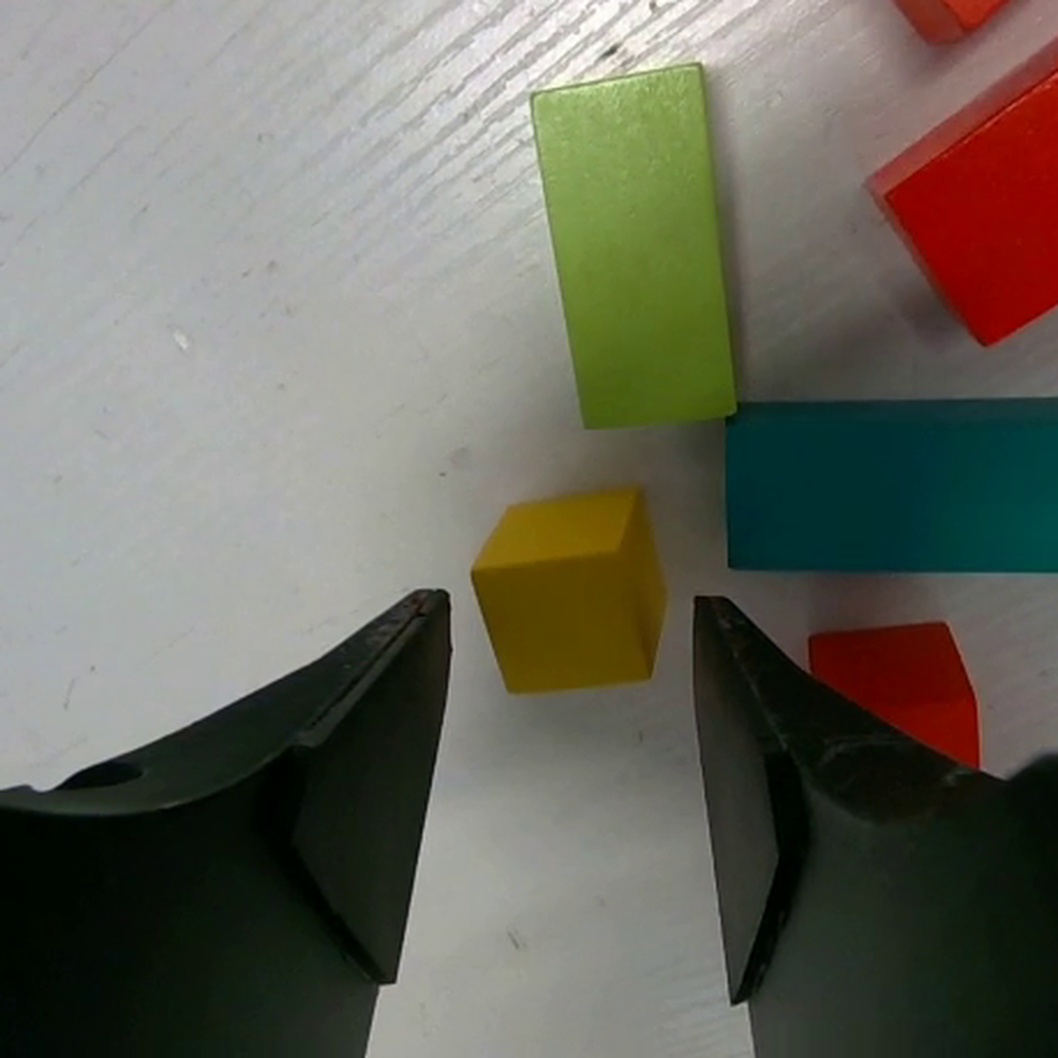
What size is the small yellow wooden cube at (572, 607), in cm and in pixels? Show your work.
True size ≈ 3.4 cm
Endpoints: (554, 496), (585, 688)
Apparent size = √((585 − 554)² + (688 − 496)²) = 194 px
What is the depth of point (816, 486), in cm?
14.2
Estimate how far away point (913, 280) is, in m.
0.14
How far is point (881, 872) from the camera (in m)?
0.05
